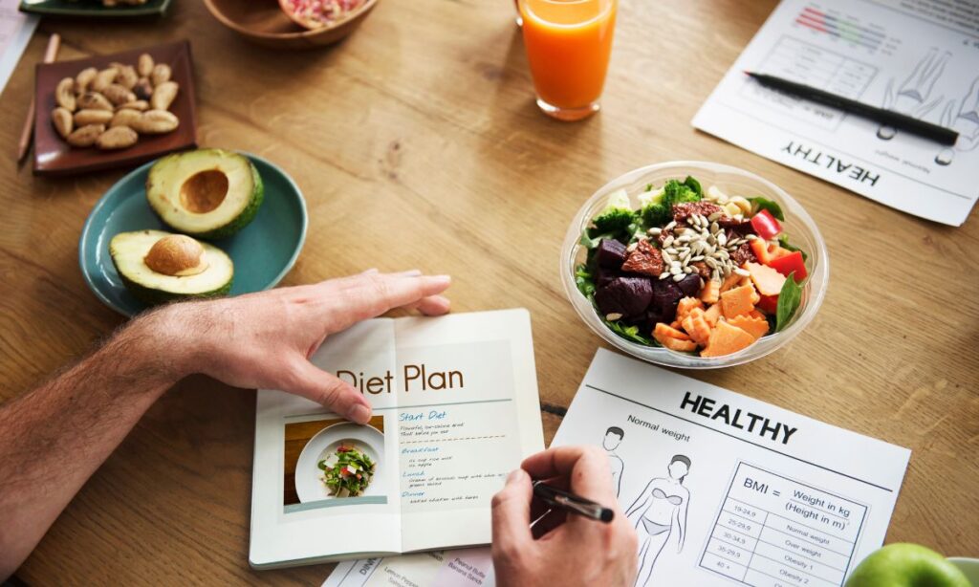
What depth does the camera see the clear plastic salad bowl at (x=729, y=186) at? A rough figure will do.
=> Relative to the camera, the clear plastic salad bowl at (x=729, y=186) sits at a depth of 73 centimetres.
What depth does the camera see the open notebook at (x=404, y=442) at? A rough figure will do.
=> Relative to the camera, the open notebook at (x=404, y=442) sits at a depth of 68 centimetres.
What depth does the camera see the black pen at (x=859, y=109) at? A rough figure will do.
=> Relative to the camera, the black pen at (x=859, y=109) sits at a depth of 77 centimetres.
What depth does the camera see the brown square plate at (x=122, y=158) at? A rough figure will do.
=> Relative to the camera, the brown square plate at (x=122, y=158) sits at a depth of 81 centimetres.
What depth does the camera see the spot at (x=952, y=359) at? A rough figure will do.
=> Relative to the camera, the spot at (x=952, y=359) sits at a depth of 67 centimetres.
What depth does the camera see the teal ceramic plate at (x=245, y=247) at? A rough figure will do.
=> Relative to the camera, the teal ceramic plate at (x=245, y=247) sits at a depth of 76 centimetres.
